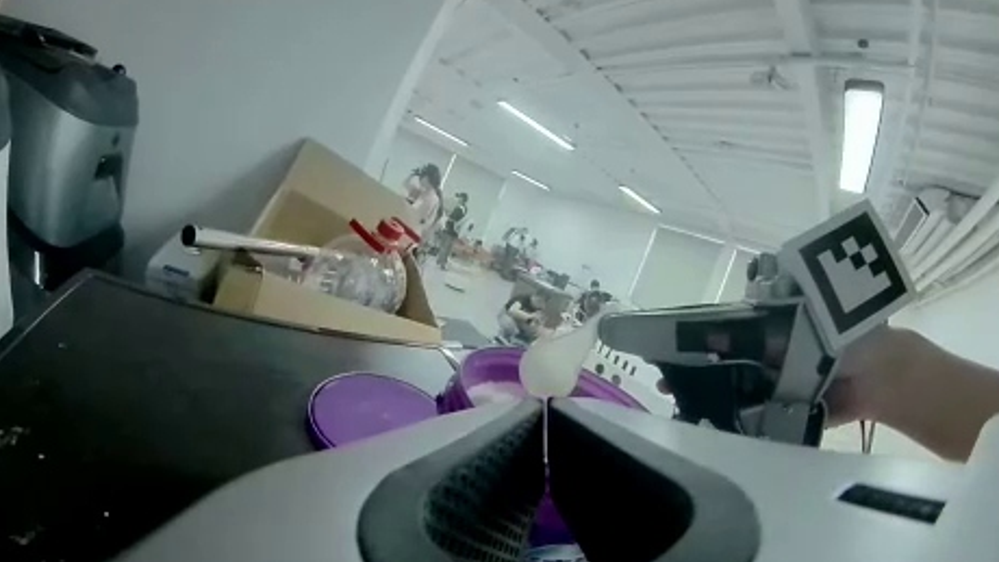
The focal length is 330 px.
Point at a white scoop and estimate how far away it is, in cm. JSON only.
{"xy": [546, 365], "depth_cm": 25.0}
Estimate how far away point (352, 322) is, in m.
0.63
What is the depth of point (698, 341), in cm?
18.1
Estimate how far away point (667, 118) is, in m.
2.98
